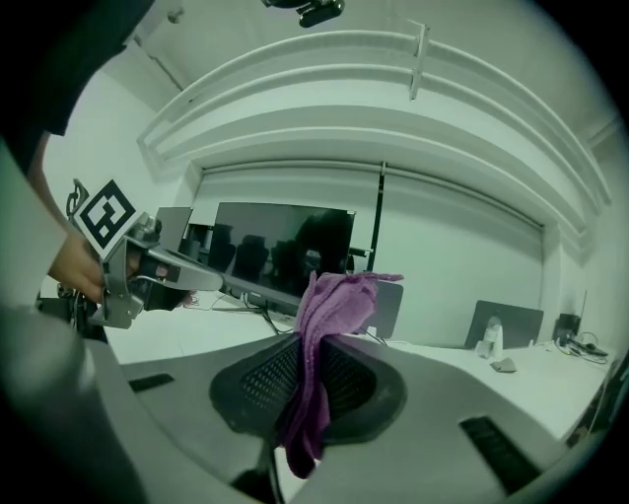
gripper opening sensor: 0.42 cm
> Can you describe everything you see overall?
Your gripper is holding a purple cloth between its dark, perforated fingers. Beyond it, white desks with monitors, cables and a few small items run along a pale wall. On the left, a person's arm is beside another gripper-like device with a black-and-white square marker.
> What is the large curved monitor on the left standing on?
The white desk
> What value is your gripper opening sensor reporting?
My gripper opening sensor reads 0.42 cm.
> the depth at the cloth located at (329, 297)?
10.9 centimetres.
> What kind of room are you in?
An office or lab
